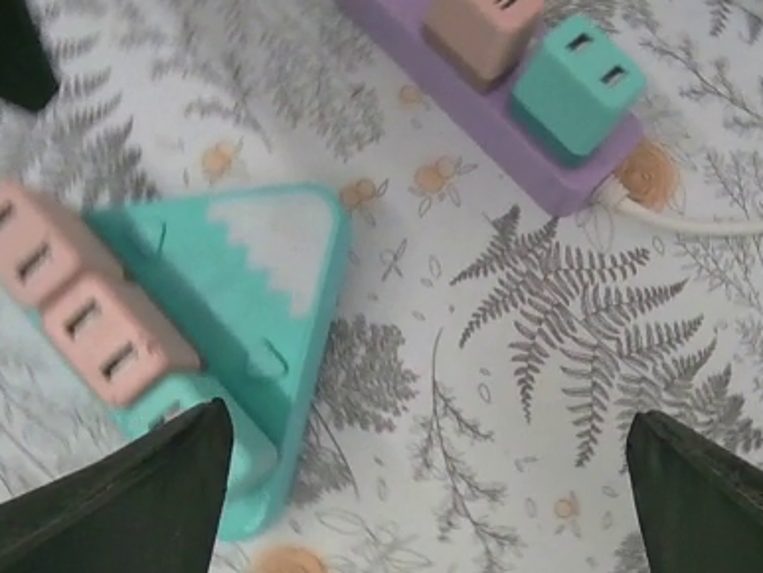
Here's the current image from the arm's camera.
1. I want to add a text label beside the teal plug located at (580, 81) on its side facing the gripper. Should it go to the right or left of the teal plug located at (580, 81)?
left
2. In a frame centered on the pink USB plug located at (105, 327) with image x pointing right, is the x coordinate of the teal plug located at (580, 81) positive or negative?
positive
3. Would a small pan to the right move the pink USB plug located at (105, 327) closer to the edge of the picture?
yes
